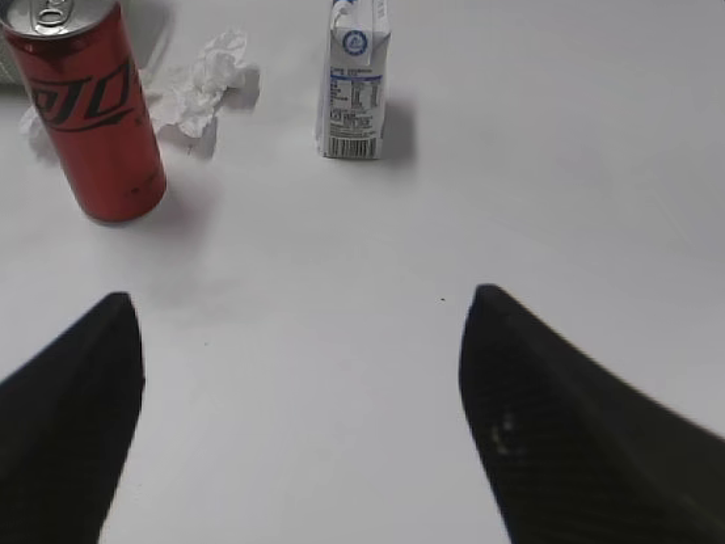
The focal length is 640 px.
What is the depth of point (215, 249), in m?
0.38
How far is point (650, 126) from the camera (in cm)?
45.4
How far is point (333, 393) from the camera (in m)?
0.33
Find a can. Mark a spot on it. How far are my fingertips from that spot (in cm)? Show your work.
Where the fingertips would meet: pixel (306, 343), depth ≈ 12.1 cm
Can: pixel (60, 16), depth ≈ 29.5 cm
Forward = object depth − fingertip depth = 29.5 − 12.1 = 17.4 cm
Right of the fingertips ≈ -11.3 cm
Down from the fingertips ≈ -11.3 cm
Straight-line distance = √(forward² + right² + down²) = √(17.4² + (-11.3)² + (-11.3)²) = 23.6 cm
